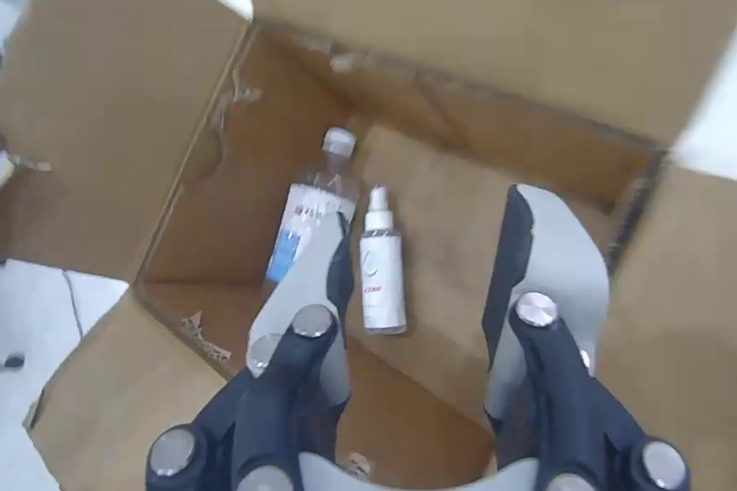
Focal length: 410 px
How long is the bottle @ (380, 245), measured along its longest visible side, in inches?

5.3 inches.

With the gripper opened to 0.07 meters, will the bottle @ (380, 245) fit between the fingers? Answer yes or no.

Yes.

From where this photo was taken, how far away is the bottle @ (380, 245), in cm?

37.3 centimeters.

